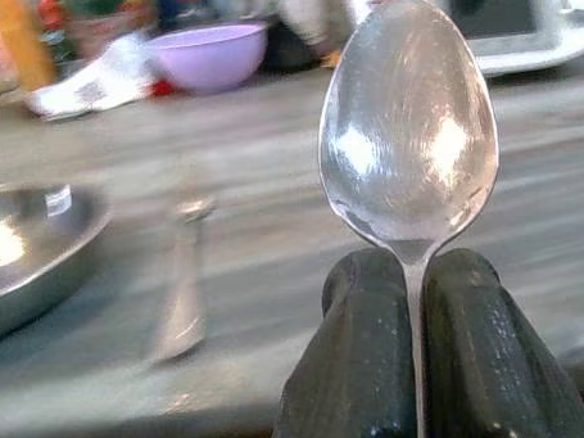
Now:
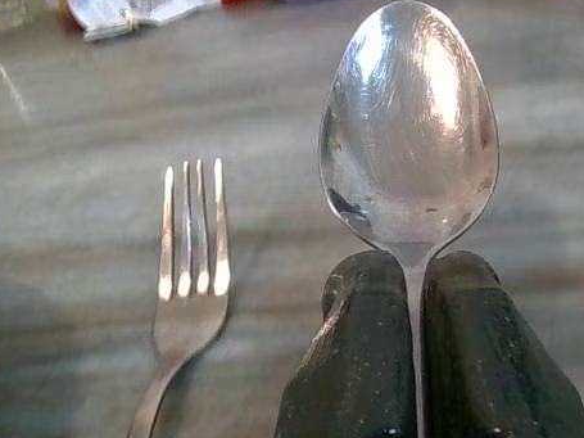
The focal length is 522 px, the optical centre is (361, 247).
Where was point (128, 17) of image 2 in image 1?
[80, 106]
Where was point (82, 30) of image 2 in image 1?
[39, 115]
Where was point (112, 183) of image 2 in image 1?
[121, 176]
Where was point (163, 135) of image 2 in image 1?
[142, 157]
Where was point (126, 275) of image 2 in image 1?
[152, 201]
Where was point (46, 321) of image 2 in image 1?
[117, 218]
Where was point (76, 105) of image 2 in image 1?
[68, 151]
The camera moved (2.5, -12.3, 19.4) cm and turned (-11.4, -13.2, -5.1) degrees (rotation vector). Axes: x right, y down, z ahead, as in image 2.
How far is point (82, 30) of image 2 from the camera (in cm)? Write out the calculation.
Same point in image 1: (39, 115)
Lens distortion: small
Without the rotation = (39, 115) rotated by (11.4, 13.2, 5.1) degrees = (186, -5)
Shift in x = 186 - 82 = 104 px
Pixels from centre = 186 - 361 = -175 px
Depth = (focal length × move right - pixels from centre × move ahead) / shift = (522 × 2.5 - (-175) × 19.4) / 104 = (1305 - (-3395)) / 104 = 4700 / 104 = 45.2 cm
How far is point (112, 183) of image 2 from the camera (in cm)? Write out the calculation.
Same point in image 1: (121, 176)
Lens distortion: small
Without the rotation = (121, 176) rotated by (11.4, 13.2, 5.1) degrees = (258, 59)
Shift in x = 258 - 112 = 146 px
Pixels from centre = 258 - 361 = -103 px
Depth = (focal length × move right - pixels from centre × move ahead) / shift = (522 × 2.5 - (-103) × 19.4) / 146 = (1305 - (-1998.2)) / 146 = 3303.2 / 146 = 22.6 cm
